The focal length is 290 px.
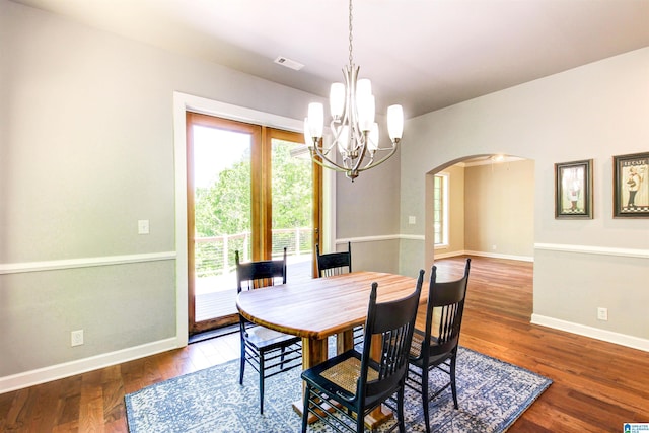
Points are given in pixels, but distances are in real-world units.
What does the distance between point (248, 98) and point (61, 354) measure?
2.94m

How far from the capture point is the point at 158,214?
110 inches

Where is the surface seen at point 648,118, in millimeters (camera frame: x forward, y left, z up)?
(2758, -3071, 932)

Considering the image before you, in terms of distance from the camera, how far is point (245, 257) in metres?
3.49

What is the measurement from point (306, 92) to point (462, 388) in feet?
11.7

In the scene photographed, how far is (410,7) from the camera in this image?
2172 millimetres

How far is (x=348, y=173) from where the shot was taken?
2.09 meters

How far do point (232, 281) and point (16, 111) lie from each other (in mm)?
2361

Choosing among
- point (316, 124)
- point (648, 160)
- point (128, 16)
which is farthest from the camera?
point (648, 160)

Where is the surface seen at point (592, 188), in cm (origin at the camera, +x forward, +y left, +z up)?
(309, -285, 30)

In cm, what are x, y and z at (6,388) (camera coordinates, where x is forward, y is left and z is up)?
(216, 236, -128)

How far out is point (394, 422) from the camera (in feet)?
6.11

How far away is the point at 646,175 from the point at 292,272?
152 inches

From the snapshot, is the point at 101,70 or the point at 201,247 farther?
the point at 201,247

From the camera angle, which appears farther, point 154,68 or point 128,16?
point 154,68

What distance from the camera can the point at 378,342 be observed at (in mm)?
1941

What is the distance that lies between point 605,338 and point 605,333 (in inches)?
2.0

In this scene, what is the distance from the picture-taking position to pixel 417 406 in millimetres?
2010

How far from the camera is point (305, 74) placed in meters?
3.30

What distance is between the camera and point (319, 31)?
8.18ft

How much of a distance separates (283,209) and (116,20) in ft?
7.70

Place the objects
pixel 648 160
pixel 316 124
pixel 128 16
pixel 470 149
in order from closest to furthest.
pixel 316 124
pixel 128 16
pixel 648 160
pixel 470 149

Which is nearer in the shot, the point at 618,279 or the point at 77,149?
the point at 77,149
